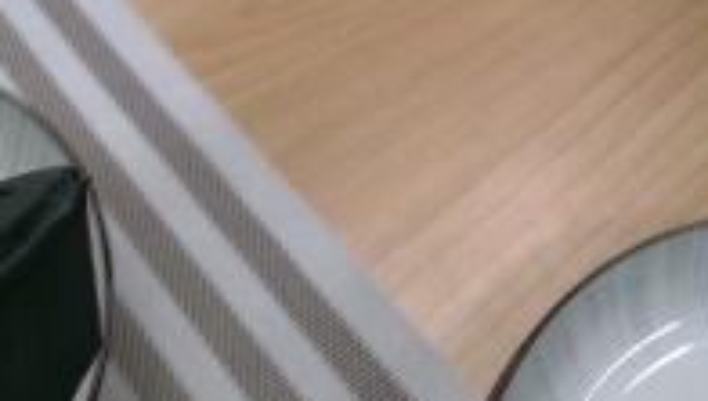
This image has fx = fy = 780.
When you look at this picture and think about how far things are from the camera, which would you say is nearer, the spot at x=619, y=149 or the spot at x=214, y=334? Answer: spot at x=214, y=334
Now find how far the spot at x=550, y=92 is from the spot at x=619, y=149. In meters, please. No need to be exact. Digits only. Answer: 0.03
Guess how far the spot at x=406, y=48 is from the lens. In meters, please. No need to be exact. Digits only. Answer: 0.27
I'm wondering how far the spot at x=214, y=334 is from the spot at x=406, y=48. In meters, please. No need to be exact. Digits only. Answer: 0.12
